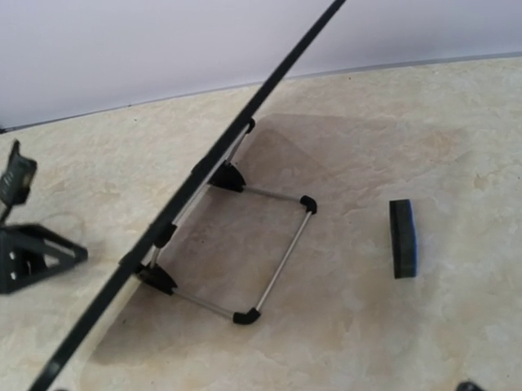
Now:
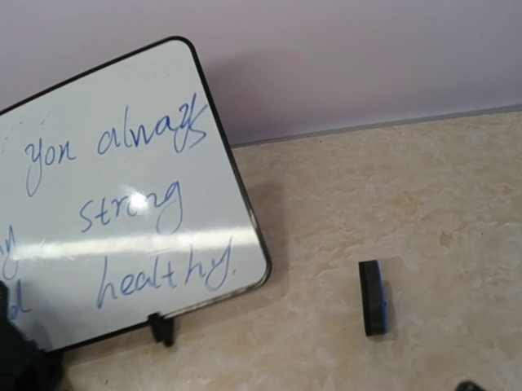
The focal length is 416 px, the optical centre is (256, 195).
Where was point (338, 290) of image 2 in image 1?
[367, 230]
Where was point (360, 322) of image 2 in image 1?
[389, 264]
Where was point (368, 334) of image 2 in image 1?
[397, 276]
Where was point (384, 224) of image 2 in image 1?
[416, 164]
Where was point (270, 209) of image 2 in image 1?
[296, 146]
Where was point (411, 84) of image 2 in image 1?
[446, 21]
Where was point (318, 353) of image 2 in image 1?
[344, 294]
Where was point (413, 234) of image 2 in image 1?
[446, 175]
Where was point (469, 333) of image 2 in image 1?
[503, 280]
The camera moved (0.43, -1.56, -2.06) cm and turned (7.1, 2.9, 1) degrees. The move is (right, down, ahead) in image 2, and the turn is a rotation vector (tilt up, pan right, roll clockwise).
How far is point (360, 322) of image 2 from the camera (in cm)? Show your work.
Same point in image 1: (389, 264)
Lens distortion: too large to triangulate
Depth ≈ 39.5 cm
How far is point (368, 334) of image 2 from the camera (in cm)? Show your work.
Same point in image 1: (397, 276)
Lens distortion: too large to triangulate
Depth ≈ 37.6 cm
